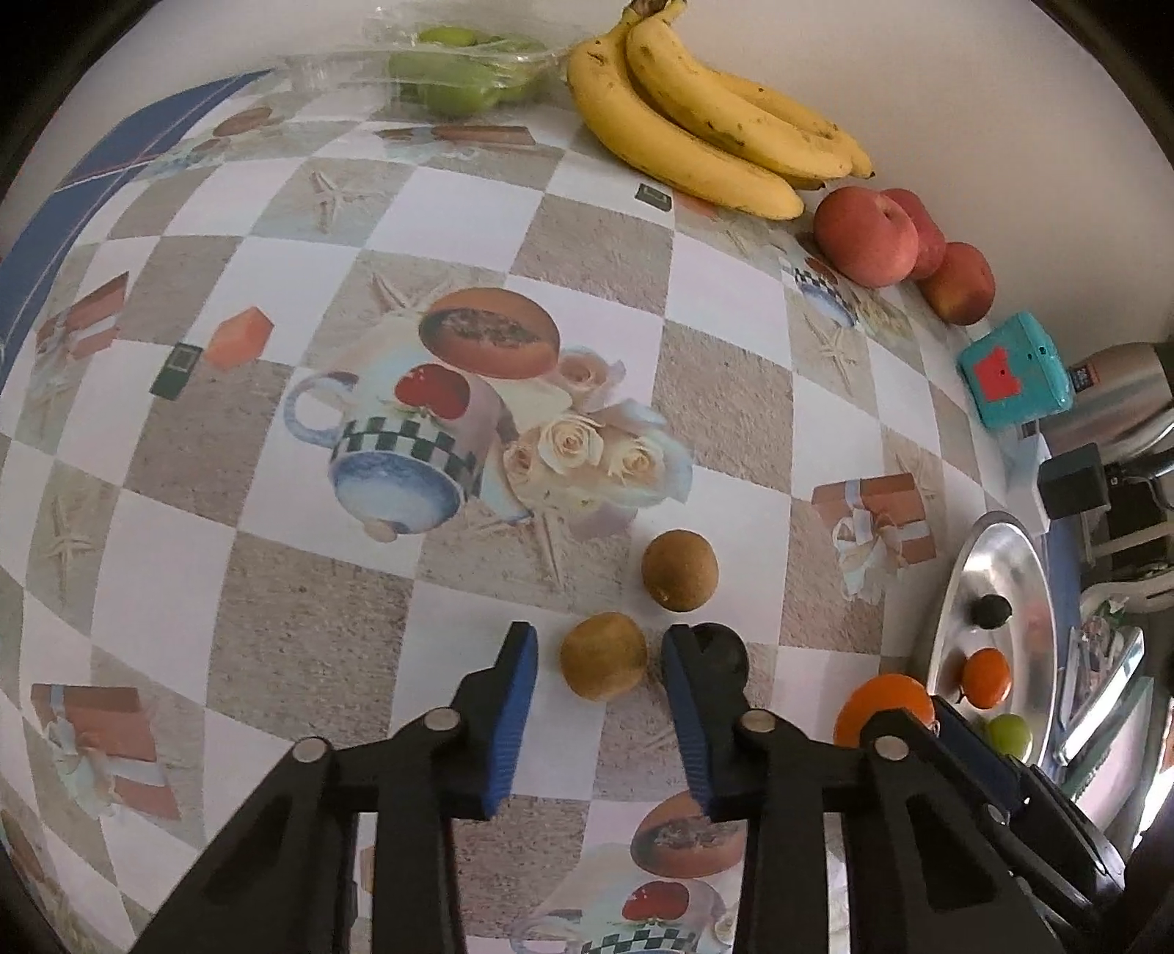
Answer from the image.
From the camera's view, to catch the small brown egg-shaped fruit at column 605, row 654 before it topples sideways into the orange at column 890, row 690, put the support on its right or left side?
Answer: Right.
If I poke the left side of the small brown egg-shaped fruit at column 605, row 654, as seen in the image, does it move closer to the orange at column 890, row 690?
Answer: Yes.
